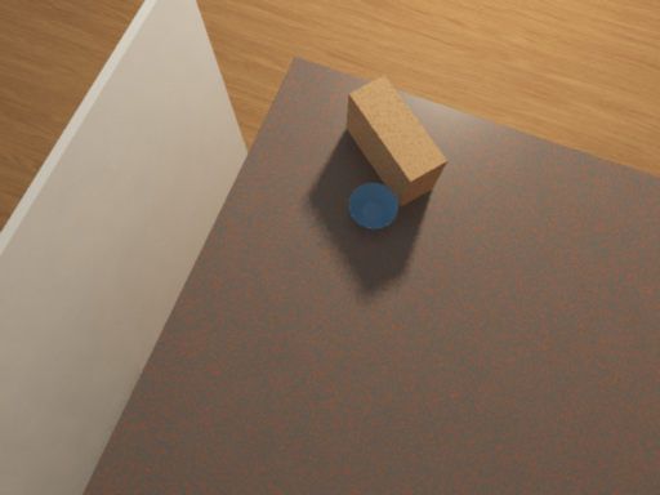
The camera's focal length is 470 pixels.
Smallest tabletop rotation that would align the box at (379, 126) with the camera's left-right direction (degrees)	59
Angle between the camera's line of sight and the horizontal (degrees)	73
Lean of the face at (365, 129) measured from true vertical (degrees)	1
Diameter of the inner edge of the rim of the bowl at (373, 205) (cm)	9
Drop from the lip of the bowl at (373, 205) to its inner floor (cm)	3
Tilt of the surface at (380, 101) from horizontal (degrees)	0
